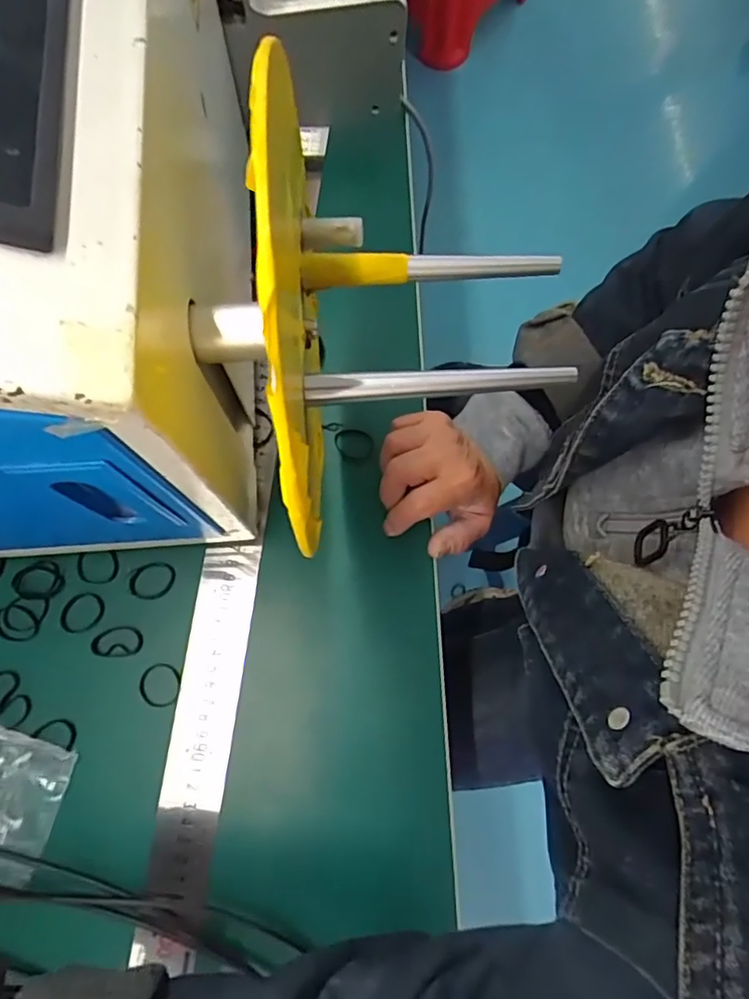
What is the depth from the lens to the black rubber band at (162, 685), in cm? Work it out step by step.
Edge pixels: (159, 662), (159, 708)
Real size across the line of sight ≈ 2.9 cm
Size in pixels = 708 − 662 = 46 px
Focal length ≈ 570 px
Depth = focal length × real size / size in pixels = 570 × 2.9 / 46 = 35.9 cm
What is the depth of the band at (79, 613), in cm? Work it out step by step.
Edge pixels: (61, 613), (104, 613)
Real size across the line of sight ≈ 2.8 cm
Size in pixels = 104 − 61 = 43 px
Depth = focal length × real size / size in pixels = 570 × 2.8 / 43 = 37.1 cm
